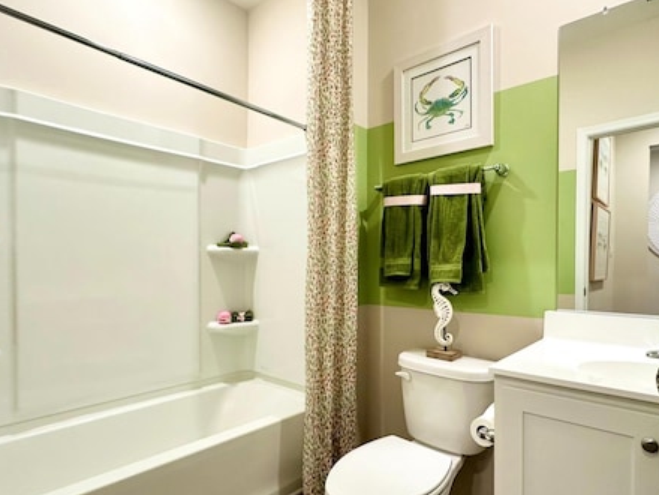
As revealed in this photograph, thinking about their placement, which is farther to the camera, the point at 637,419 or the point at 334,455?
the point at 334,455

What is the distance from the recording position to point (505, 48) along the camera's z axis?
1.57m

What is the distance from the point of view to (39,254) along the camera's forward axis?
180 cm

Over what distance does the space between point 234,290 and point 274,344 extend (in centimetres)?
44

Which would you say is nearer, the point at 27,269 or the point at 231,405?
the point at 27,269

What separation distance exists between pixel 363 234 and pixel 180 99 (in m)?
1.30

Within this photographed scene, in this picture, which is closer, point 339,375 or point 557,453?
point 557,453

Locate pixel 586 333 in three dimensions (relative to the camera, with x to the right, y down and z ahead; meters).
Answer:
(0.93, 0.31, 1.26)

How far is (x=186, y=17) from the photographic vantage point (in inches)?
94.9

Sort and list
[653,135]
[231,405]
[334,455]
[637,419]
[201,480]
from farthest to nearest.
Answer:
1. [231,405]
2. [334,455]
3. [201,480]
4. [653,135]
5. [637,419]

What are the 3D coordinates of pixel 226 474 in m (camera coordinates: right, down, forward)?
(-0.42, 0.94, 1.53)

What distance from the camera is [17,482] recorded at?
1.59m

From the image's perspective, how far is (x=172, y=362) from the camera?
215 centimetres

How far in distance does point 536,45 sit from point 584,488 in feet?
5.02

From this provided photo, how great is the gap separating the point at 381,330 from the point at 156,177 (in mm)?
1448

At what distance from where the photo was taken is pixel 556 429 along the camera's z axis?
34.4 inches

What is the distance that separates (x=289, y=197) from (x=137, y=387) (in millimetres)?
1283

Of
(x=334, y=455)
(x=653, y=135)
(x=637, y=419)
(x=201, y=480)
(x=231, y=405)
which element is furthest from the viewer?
(x=231, y=405)

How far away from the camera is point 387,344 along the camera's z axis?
1.93 metres

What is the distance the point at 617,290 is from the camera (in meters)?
1.24

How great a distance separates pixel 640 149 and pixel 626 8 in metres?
0.48

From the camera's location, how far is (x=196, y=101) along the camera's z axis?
2403 mm

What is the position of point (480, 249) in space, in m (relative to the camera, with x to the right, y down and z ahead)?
(0.62, 0.02, 1.49)
